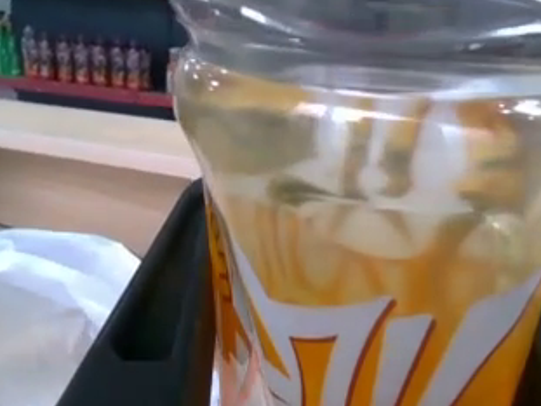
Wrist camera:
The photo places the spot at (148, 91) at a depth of 2.078 m.
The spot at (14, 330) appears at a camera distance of 0.482 m.
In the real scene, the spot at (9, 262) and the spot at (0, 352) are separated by 0.094 m, point to point.
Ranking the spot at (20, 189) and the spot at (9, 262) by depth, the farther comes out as the spot at (20, 189).
